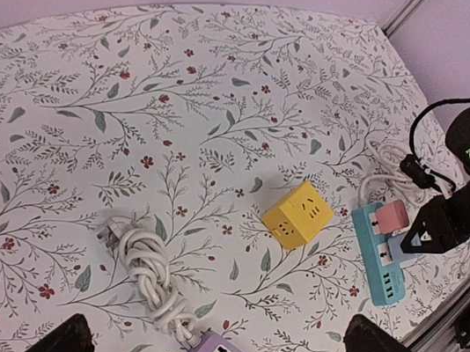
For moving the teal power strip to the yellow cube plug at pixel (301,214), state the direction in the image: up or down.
Up.
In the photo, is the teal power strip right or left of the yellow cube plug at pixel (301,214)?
Right.
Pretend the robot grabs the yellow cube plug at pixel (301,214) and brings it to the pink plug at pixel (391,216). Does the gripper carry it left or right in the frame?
Right.
